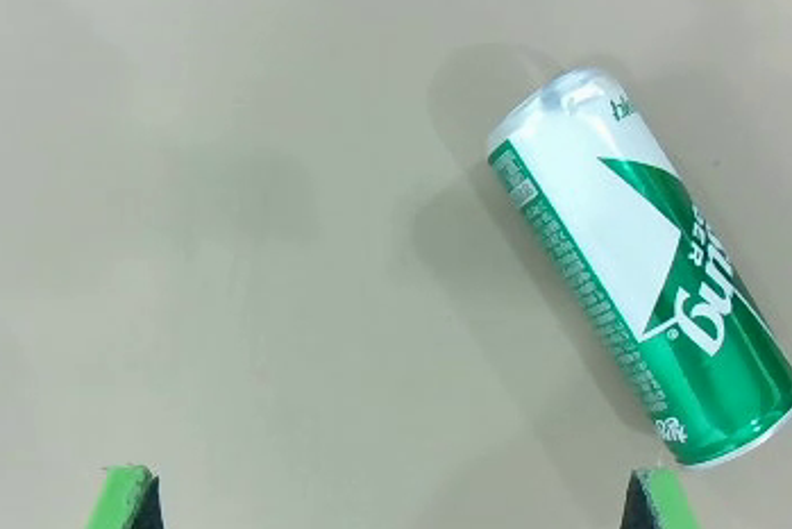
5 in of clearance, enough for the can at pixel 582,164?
yes
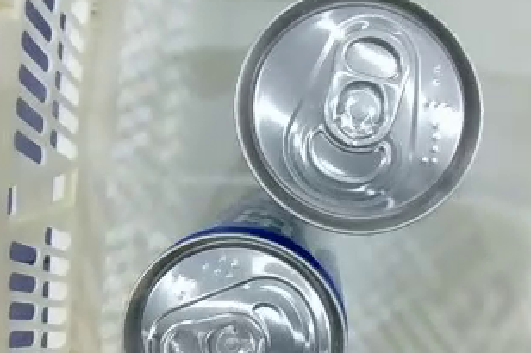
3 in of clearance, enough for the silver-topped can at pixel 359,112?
yes
